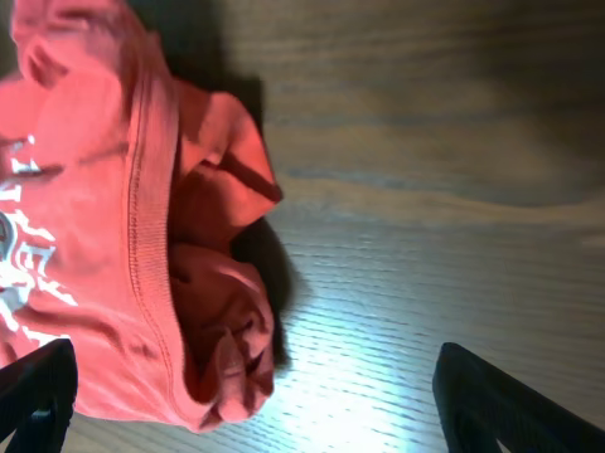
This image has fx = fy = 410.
the orange cloth at (112, 190) vertical misalignment, end effector frame: Up by 1cm
lateral move to align with the orange cloth at (112, 190): Left by 6cm
the orange cloth at (112, 190) approach depth from the fingertips: 10cm
